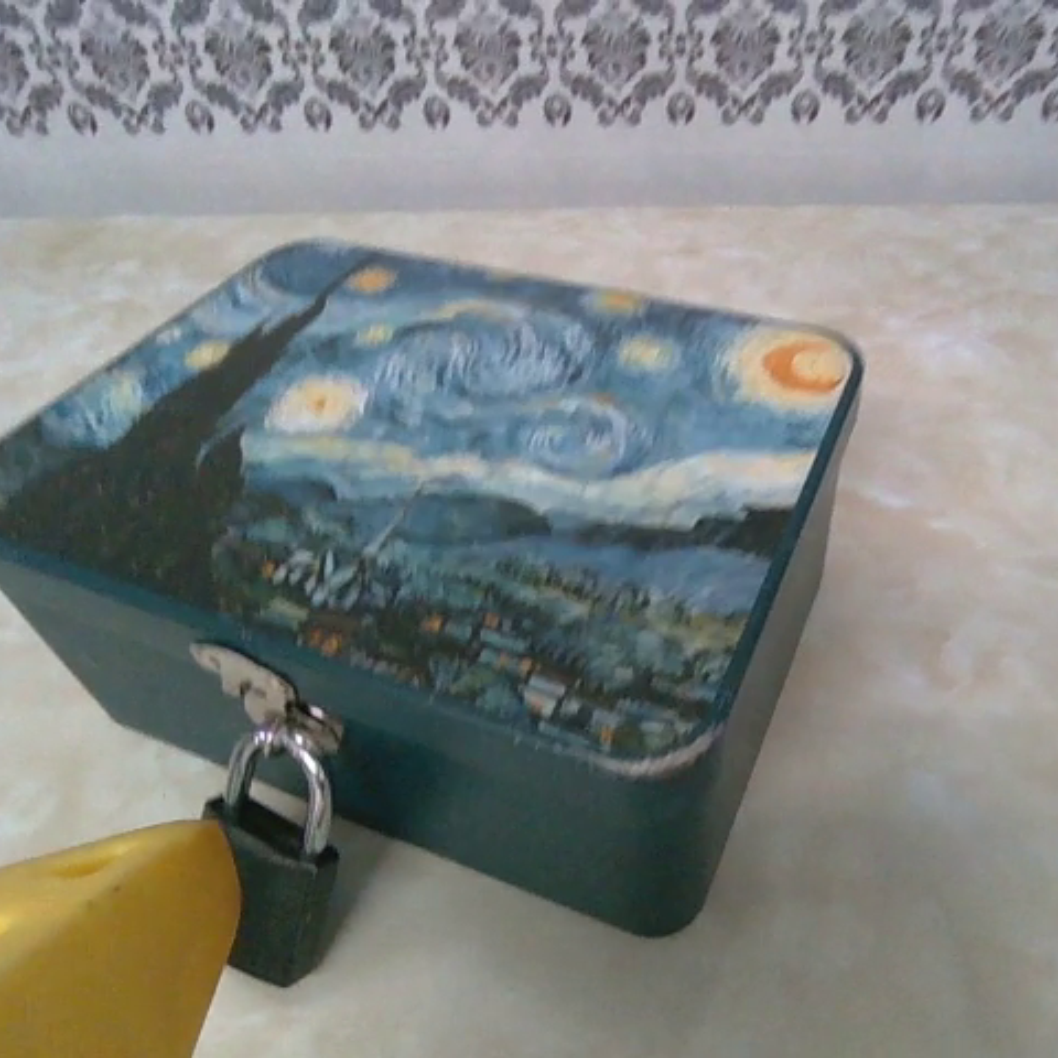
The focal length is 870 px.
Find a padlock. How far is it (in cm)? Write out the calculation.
Position in the image: (285, 860)
Edge pixels: (254, 730), (298, 980)
Size in the image = √((298 - 254)² + (980 - 730)²) = 254 px
Actual size ≈ 5.3 cm
Depth = focal length × actual size / size in the image = 870 × 5.3 / 254 = 18.2 cm
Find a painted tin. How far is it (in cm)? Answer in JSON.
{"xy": [510, 512], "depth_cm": 17.0}
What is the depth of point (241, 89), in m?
0.415
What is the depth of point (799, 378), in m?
0.198
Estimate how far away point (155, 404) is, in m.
0.199
